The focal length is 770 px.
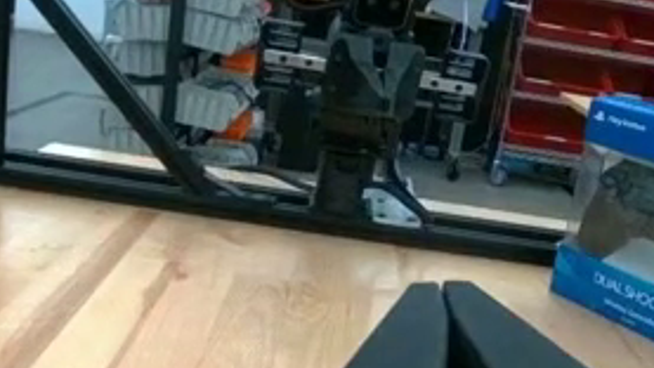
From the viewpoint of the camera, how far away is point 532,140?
4395 mm

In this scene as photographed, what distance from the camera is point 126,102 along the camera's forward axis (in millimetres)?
744

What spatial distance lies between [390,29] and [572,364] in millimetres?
546

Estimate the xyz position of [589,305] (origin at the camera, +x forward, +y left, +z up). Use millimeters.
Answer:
(668, -233, -108)

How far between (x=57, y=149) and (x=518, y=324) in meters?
0.842

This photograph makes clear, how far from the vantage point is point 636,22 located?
4.245 meters

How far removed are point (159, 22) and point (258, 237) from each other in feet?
7.014

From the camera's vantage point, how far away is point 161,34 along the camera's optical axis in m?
2.725

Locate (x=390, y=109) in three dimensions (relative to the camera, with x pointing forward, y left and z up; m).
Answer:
(0.568, -0.048, 0.055)

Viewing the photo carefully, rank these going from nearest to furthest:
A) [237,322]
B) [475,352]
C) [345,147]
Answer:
[475,352] → [237,322] → [345,147]

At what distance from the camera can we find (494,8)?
426.8cm

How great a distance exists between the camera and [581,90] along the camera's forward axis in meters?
4.302

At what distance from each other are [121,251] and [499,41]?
3952 mm

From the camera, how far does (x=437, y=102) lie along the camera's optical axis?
0.623 metres

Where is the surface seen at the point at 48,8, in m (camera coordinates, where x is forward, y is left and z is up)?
(0.723, 0.260, 0.165)

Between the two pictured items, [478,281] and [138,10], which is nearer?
[478,281]

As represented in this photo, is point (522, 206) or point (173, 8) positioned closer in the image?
point (173, 8)

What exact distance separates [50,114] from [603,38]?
3.117m

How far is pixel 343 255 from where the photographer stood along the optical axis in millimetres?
713

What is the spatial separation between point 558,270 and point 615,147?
130mm

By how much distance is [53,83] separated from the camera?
4.901 metres

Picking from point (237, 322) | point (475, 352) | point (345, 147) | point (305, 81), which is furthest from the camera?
point (345, 147)

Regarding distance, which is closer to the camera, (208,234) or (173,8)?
(208,234)
